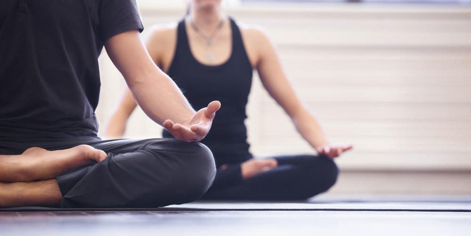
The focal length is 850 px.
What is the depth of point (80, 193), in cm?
233.6
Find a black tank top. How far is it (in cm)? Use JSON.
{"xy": [216, 88], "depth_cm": 313.9}
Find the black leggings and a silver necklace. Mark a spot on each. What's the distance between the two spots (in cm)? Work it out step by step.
Black leggings: pixel (282, 181), depth ≈ 310.3 cm
Silver necklace: pixel (208, 38), depth ≈ 329.1 cm
Difference across the image ≈ 60.2 cm
Depth difference = 329.1 − 310.3 = 18.8 cm
Distance = √(difference across the image² + depth difference²) = √(60.2² + 18.8²) = 63.1 cm
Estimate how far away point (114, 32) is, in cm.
248.5
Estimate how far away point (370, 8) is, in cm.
432.2
